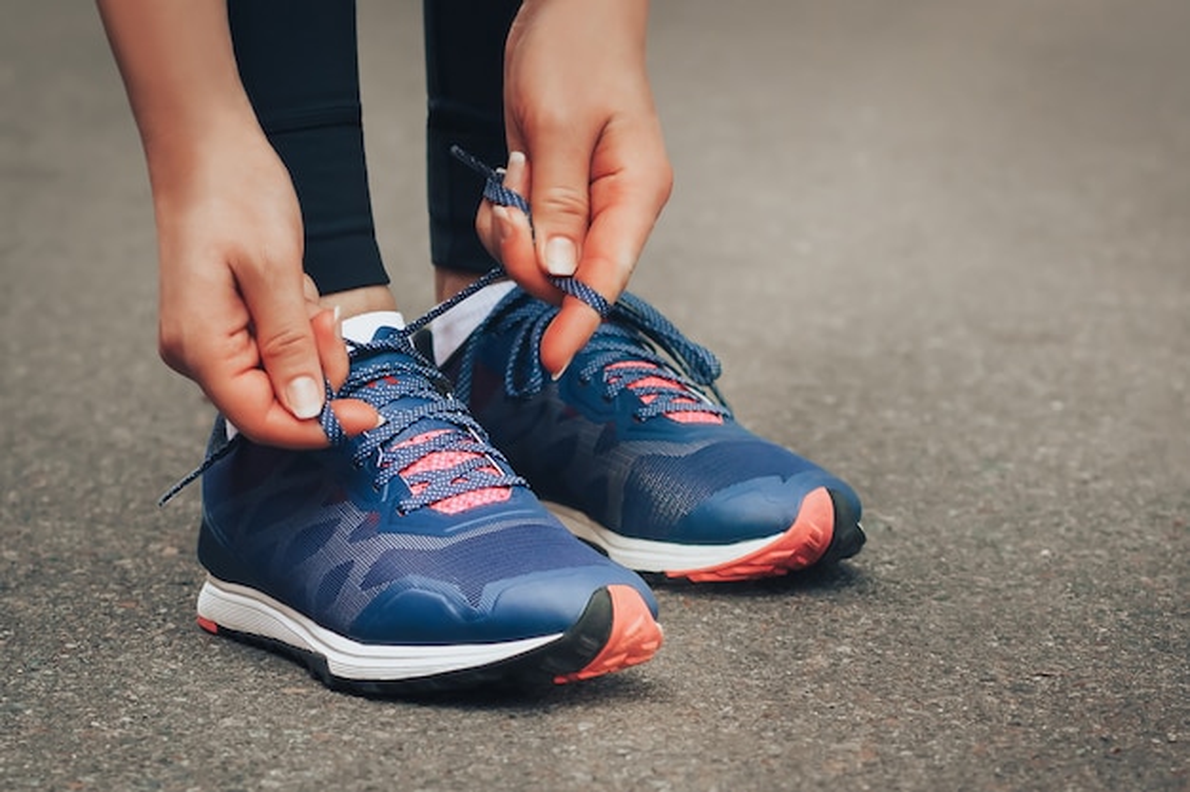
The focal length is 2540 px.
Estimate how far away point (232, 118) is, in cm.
95.8
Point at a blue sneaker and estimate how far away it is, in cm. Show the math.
Position in the image: (407, 551)
Edge pixels: (202, 475), (658, 639)
Size in pixels = √((658 - 202)² + (639 - 475)²) = 485 px
Physical size ≈ 19.0 cm
Distance from the camera = focal length × physical size / size in pixels = 2540 × 19.0 / 485 = 99.5 cm
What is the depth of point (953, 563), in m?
1.140
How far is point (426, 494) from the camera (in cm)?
100.2
